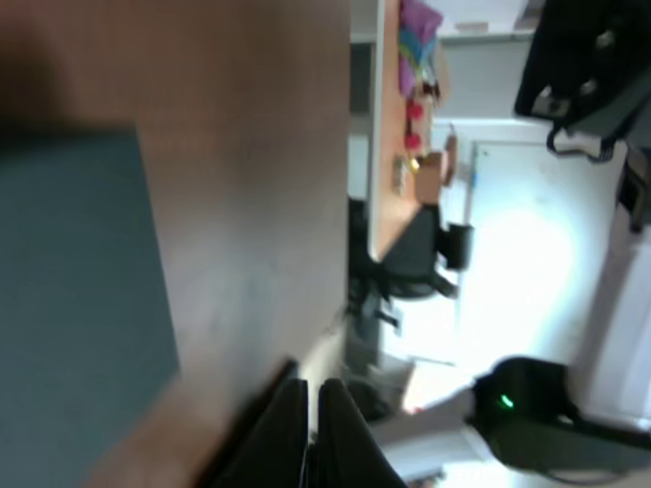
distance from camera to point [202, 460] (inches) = 20.9
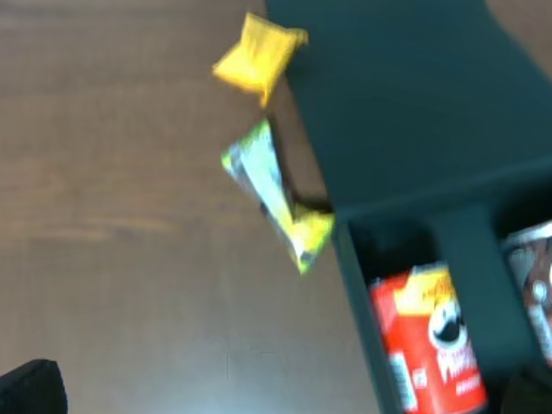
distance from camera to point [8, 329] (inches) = 16.1
